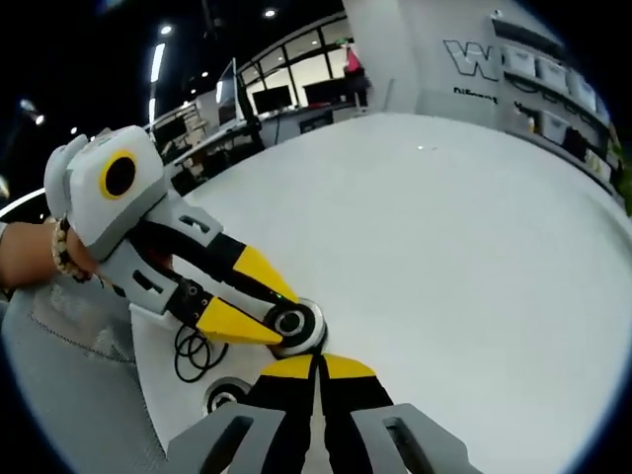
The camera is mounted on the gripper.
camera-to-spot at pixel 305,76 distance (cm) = 265.1
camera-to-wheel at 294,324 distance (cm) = 12.3
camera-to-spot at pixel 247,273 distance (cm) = 12.1
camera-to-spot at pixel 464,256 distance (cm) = 15.2
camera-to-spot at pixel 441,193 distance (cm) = 23.1
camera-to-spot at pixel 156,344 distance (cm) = 14.7
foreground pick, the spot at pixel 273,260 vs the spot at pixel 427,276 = spot at pixel 427,276
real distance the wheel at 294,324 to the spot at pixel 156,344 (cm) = 15.7
